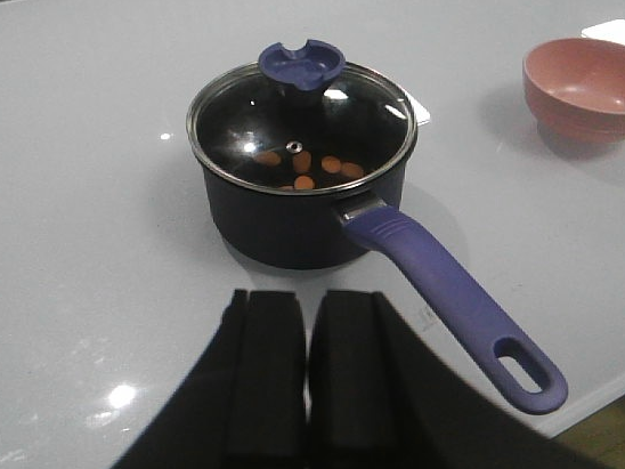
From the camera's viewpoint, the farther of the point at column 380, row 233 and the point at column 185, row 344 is the point at column 185, row 344.
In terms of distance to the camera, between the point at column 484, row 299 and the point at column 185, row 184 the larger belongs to the point at column 185, row 184.
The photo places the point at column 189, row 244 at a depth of 45 centimetres.
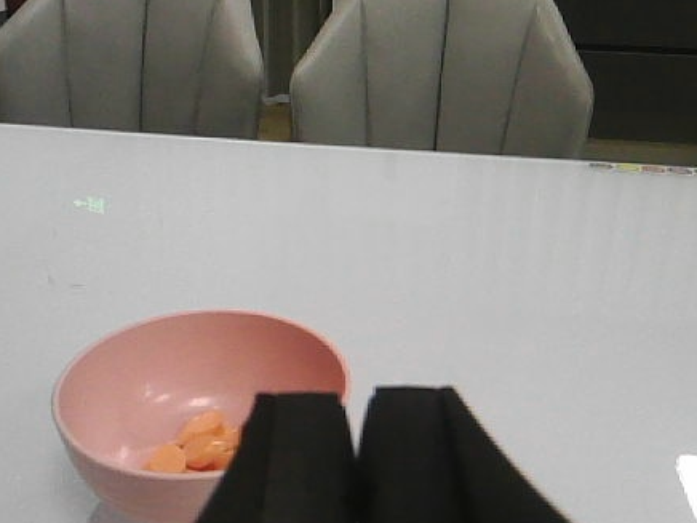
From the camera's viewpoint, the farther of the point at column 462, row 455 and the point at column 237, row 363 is the point at column 237, row 363.
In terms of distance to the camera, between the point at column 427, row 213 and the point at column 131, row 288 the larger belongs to the point at column 427, row 213.
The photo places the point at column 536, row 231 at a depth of 71 centimetres.
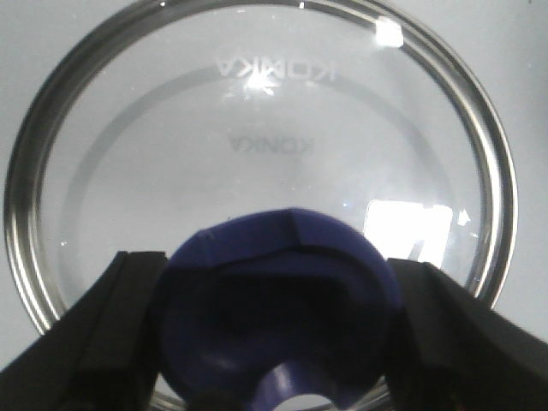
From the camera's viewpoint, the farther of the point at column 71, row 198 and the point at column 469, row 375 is the point at column 71, row 198.
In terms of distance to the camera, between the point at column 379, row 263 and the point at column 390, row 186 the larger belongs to the point at column 390, row 186.
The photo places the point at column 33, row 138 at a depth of 14 centimetres.
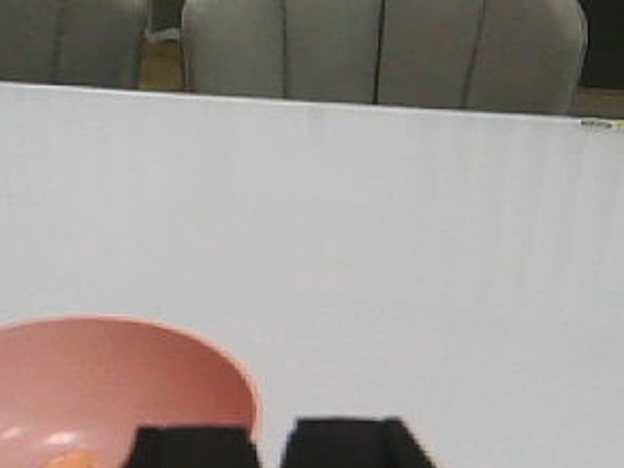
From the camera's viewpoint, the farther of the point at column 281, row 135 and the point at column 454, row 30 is the point at column 454, row 30.
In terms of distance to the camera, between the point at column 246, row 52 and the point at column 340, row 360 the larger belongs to the point at column 246, row 52.
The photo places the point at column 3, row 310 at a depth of 55 centimetres.
